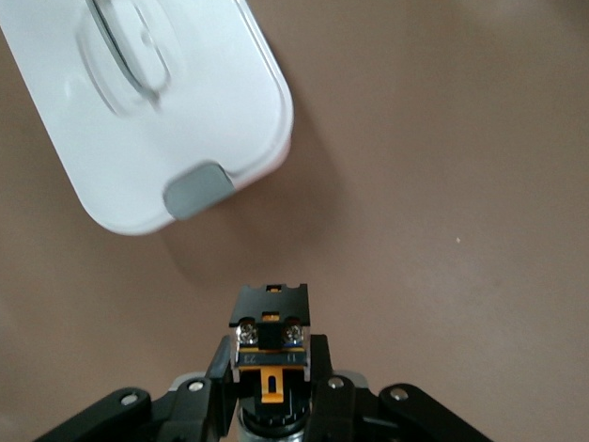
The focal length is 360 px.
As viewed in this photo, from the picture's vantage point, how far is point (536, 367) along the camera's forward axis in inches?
16.88

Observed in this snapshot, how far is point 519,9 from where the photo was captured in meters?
0.43

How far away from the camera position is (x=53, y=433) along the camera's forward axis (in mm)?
95

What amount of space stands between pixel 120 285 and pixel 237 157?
31.3 centimetres

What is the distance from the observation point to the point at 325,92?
474mm

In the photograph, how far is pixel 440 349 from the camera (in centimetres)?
44.8

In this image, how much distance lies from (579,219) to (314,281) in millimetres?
325

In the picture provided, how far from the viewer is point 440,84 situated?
449 mm

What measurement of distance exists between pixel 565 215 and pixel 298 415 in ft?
1.44

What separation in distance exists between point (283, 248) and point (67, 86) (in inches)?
11.74

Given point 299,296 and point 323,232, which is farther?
point 323,232

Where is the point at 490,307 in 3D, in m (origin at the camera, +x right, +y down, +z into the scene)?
(0.240, 0.105, 0.438)

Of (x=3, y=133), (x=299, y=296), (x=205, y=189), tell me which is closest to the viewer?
(x=299, y=296)

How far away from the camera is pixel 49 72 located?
36.8 centimetres

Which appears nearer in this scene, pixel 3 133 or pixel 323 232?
pixel 323 232

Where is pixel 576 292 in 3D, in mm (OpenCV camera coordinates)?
(333, 85, 422)

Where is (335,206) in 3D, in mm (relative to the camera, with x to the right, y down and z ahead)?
(54, -19, 472)

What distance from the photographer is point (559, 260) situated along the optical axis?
42.5 centimetres

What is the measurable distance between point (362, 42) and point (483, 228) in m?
0.28

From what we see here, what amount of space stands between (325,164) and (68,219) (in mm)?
388

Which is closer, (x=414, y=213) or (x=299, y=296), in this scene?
(x=299, y=296)

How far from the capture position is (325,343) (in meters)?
0.15

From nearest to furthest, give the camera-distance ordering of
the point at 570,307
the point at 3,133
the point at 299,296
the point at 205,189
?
the point at 299,296 → the point at 205,189 → the point at 570,307 → the point at 3,133
